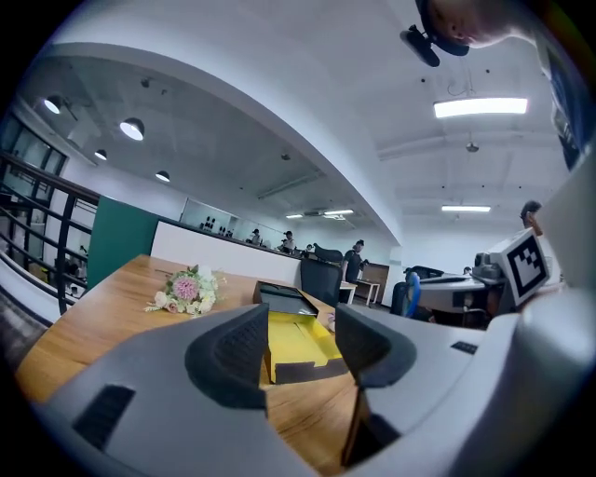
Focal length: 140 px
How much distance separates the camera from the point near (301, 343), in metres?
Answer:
~0.34 m.
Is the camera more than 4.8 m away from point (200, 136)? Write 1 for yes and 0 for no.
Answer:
0
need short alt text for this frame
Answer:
Gripper over a wooden table in an office
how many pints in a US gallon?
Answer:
8 US pints
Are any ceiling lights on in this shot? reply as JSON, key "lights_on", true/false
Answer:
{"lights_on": true}
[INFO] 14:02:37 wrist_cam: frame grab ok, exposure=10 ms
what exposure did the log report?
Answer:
The log reported an exposure of 10 ms.
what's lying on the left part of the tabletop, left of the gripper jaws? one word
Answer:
Flowers
